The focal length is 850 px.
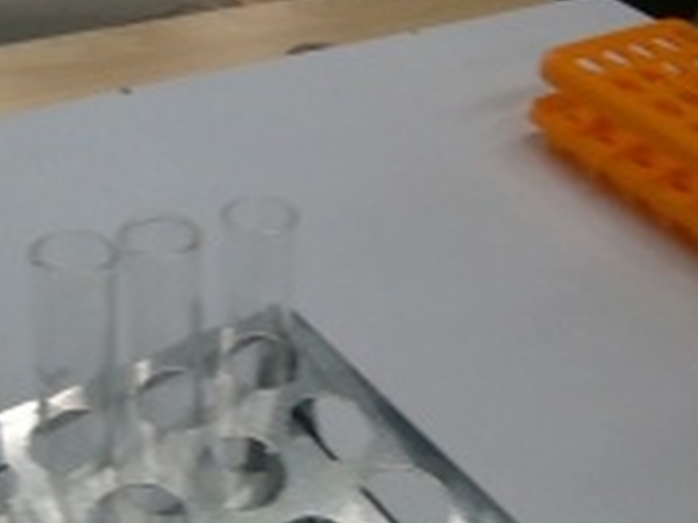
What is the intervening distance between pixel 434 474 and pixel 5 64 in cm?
37.7

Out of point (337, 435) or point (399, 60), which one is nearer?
point (337, 435)

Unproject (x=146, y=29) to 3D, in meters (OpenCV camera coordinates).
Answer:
(-0.124, -0.140, 0.516)

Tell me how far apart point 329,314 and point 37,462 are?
0.171 meters

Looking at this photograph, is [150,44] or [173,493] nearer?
[173,493]

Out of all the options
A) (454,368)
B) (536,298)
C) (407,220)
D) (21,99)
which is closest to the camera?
(454,368)

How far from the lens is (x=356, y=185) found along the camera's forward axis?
391 millimetres

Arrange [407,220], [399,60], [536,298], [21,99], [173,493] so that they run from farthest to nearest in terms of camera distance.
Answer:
[399,60], [21,99], [407,220], [536,298], [173,493]

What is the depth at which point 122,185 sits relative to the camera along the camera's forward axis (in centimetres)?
35.7

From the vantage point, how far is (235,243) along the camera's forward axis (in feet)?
0.558

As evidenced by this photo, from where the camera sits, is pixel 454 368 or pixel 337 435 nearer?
pixel 337 435

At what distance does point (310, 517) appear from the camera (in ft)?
0.525

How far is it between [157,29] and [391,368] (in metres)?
0.310

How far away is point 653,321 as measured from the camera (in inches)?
13.94

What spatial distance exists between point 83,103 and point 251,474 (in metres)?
0.282

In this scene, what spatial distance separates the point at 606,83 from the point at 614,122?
0.065 ft

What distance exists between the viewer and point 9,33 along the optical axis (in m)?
1.813

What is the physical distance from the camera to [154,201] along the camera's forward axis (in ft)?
1.153

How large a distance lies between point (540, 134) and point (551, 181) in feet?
0.148

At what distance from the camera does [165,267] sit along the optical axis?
0.153m

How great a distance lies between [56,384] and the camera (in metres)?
0.153

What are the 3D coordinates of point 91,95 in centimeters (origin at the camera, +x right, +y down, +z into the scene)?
(-12.4, -8.0, 40.7)

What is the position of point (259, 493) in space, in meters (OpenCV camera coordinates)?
(-0.018, 0.045, 0.162)
